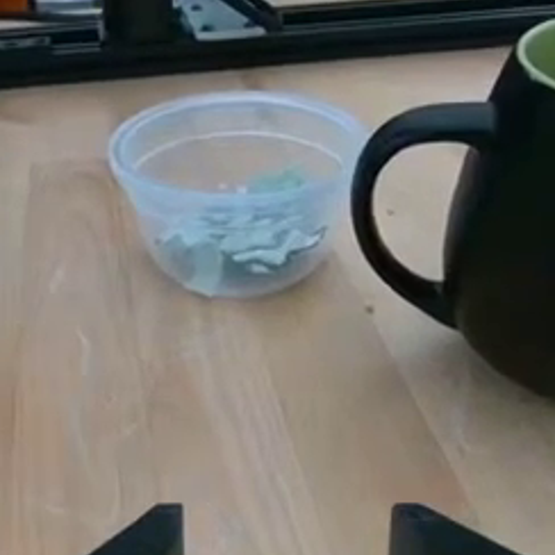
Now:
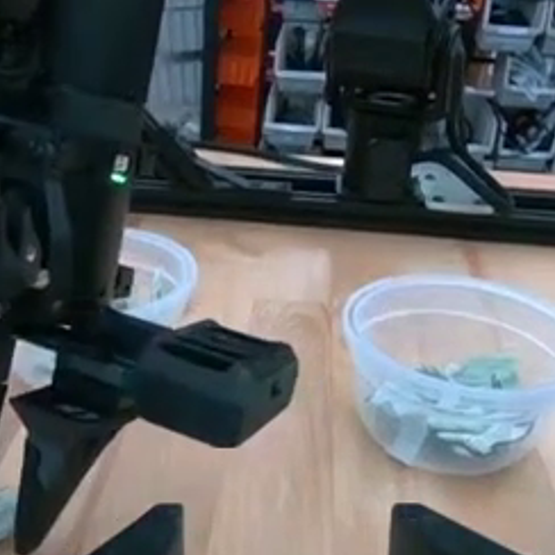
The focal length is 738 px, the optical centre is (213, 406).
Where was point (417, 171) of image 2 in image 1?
[180, 2]
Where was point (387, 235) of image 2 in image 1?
[162, 77]
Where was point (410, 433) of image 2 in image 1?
[206, 263]
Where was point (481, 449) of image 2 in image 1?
[276, 261]
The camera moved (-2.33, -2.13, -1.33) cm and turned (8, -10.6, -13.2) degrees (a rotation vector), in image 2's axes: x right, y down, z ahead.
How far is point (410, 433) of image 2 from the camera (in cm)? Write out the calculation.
In image 1: (206, 263)
Lens distortion: small
Corrected for the turn = (206, 263) rotated by (-8, 10.6, 13.2) degrees = (363, 383)
Parallax in y = 383 - 433 = -50 px
Pixels from centre = 383 - 406 = -23 px
Depth = (focal length · move down - pixels from centre · move ahead) / parallax = (738 · (-2.13) - (-23) · (-1.33)) / (-50) = (-1571.94 - 30.59) / (-50) = -1602.53 / (-50) = 32.1 cm
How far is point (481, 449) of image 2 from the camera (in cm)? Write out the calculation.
In image 1: (276, 261)
Lens distortion: small
Corrected for the turn = (276, 261) rotated by (-8, 10.6, 13.2) degrees = (435, 396)
Parallax in y = 396 - 449 = -53 px
Pixels from centre = 396 - 406 = -10 px
Depth = (focal length · move down - pixels from centre · move ahead) / parallax = (738 · (-2.13) - (-10) · (-1.33)) / (-53) = (-1571.94 - 13.3) / (-53) = -1585.24 / (-53) = 29.9 cm
